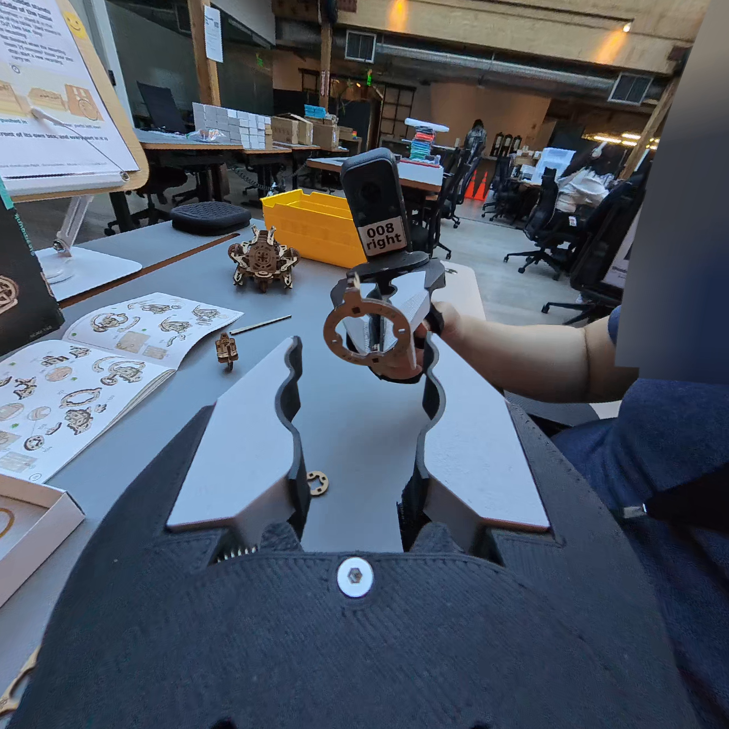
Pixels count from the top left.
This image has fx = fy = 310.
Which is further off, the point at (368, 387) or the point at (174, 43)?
The point at (174, 43).
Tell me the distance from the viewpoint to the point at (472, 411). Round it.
9 cm.
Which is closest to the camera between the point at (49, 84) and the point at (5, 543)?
The point at (5, 543).
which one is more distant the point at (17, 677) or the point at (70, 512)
The point at (70, 512).
